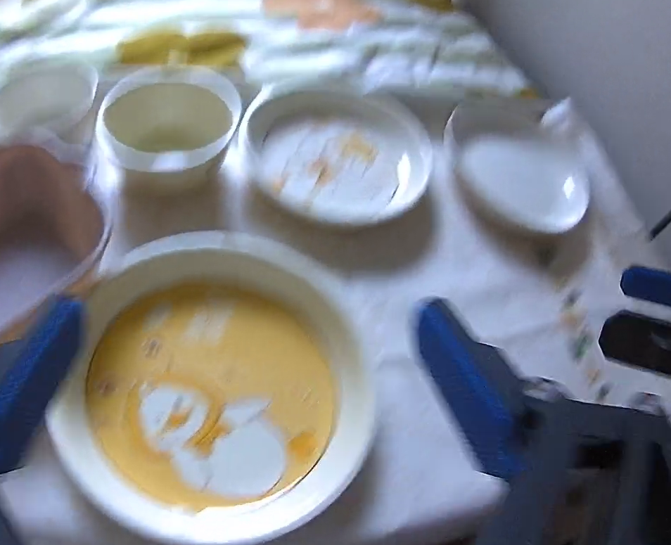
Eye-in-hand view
A string stretched from point (437,161) to point (385,395) would measure twenty-eight centimetres.
The camera sees point (366,72) at a depth of eighty-nine centimetres.
Point (385,10) is at a depth of one hundred seven centimetres.
The direct distance between point (309,484) and point (45,477) works out to seventeen centimetres.
From where the picture was taken, point (540,171) is about fifty-one centimetres away.
